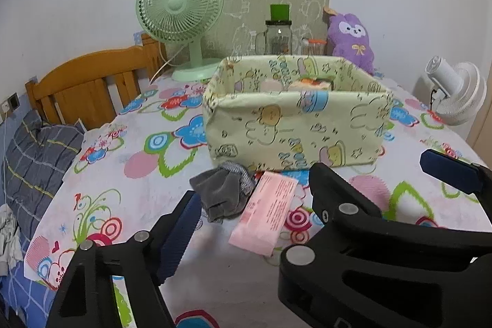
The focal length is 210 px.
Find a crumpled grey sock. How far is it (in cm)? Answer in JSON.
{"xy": [221, 189], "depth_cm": 17.6}
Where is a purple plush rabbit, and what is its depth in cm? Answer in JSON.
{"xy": [352, 41], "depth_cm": 54.0}
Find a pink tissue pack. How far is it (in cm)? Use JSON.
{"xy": [266, 213], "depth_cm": 18.5}
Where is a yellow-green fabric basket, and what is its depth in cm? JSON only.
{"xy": [294, 127], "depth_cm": 20.3}
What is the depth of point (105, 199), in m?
0.195
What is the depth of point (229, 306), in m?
0.119
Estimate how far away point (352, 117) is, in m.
0.198
